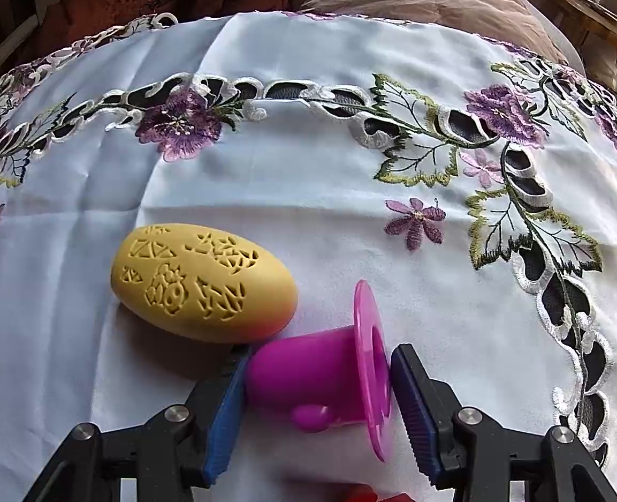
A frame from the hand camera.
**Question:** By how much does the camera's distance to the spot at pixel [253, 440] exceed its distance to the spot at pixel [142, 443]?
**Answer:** Looks like 42 millimetres.

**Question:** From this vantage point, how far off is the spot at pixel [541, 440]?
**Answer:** 62 millimetres or so.

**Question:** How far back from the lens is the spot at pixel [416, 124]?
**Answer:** Maybe 171 millimetres.

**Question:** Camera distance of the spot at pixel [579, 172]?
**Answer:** Its depth is about 162 millimetres.

